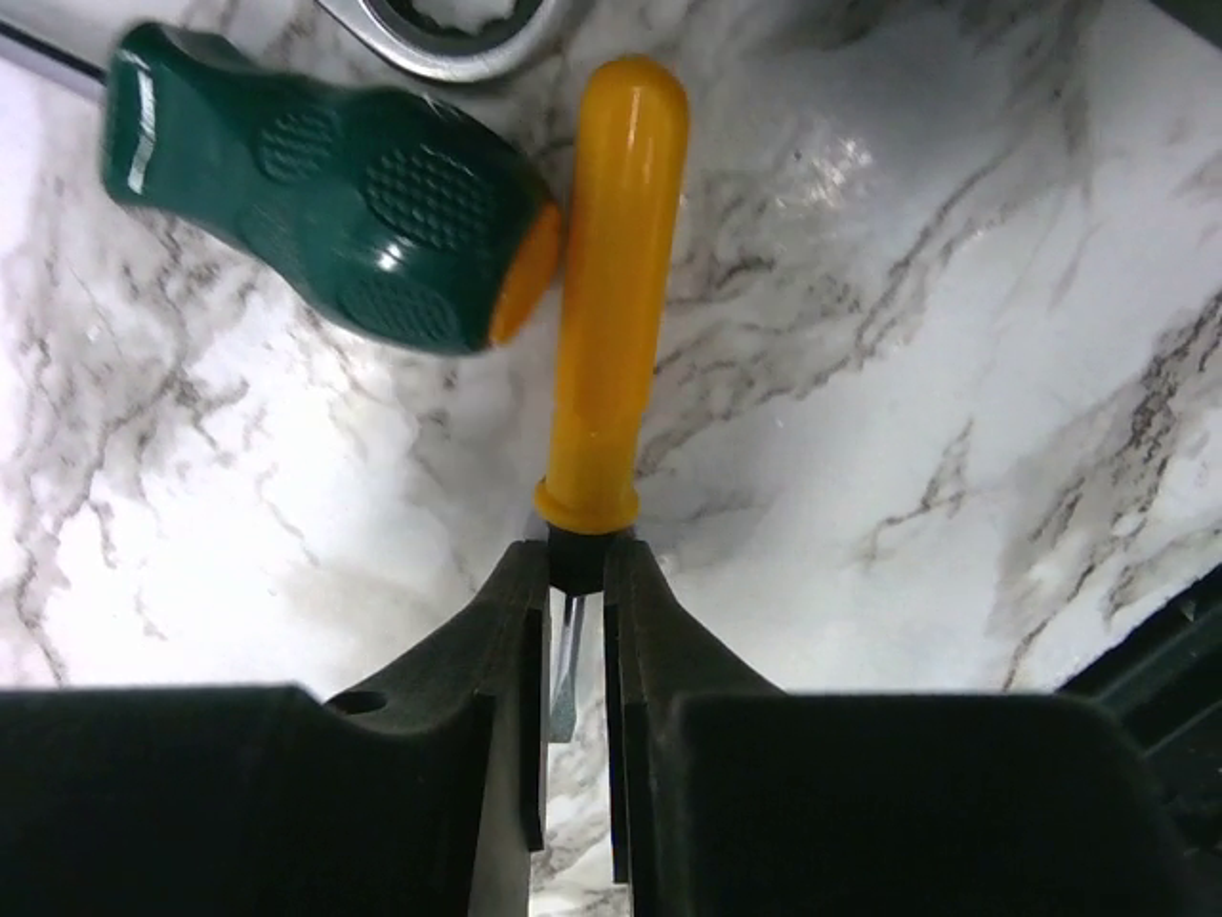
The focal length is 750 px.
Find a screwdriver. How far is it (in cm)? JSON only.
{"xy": [405, 220], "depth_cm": 9.3}
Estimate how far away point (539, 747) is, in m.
0.105
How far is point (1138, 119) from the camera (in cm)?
11.7
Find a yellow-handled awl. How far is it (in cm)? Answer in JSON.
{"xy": [631, 153], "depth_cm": 10.1}
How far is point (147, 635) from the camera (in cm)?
16.2
